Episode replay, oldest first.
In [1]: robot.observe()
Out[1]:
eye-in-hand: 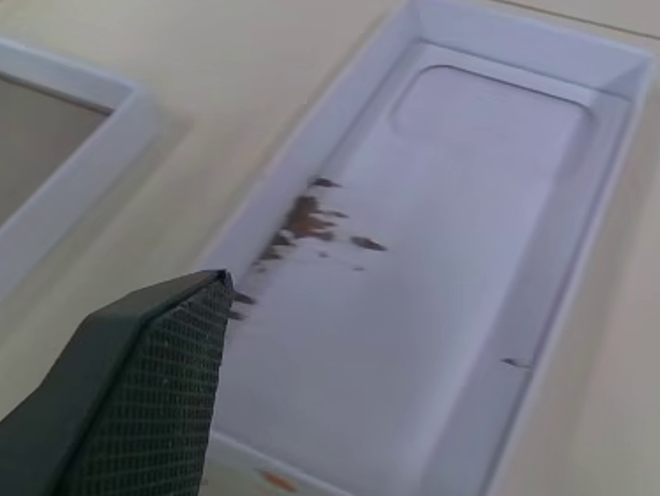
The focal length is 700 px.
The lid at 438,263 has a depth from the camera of 21.8 centimetres.
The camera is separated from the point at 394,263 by 22.0 centimetres.
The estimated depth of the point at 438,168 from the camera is 24.1 centimetres.
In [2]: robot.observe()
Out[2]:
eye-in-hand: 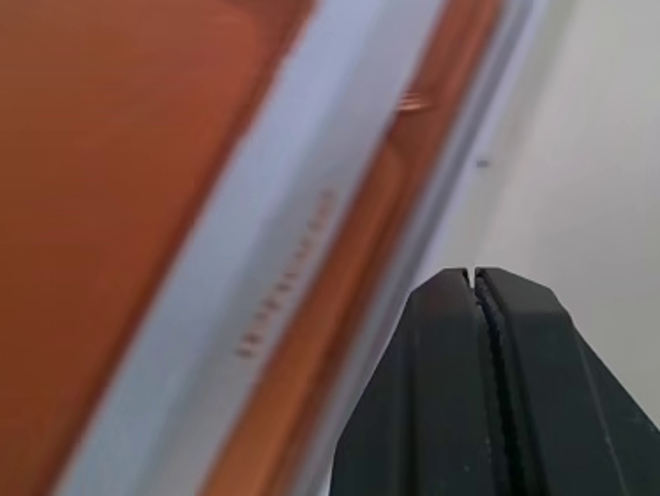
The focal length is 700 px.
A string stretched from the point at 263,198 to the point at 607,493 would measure 6.0 centimetres.
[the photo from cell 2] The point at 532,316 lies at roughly 7.4 centimetres from the camera.
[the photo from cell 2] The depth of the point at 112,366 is 9.2 centimetres.
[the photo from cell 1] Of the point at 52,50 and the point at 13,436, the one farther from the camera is the point at 52,50.
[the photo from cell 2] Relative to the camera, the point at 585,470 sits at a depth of 5.8 centimetres.
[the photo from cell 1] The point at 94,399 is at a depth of 6.7 centimetres.
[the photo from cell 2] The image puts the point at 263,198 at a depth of 9.9 centimetres.
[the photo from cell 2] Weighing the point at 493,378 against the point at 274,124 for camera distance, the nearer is the point at 493,378.
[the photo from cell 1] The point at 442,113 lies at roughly 25.6 centimetres from the camera.
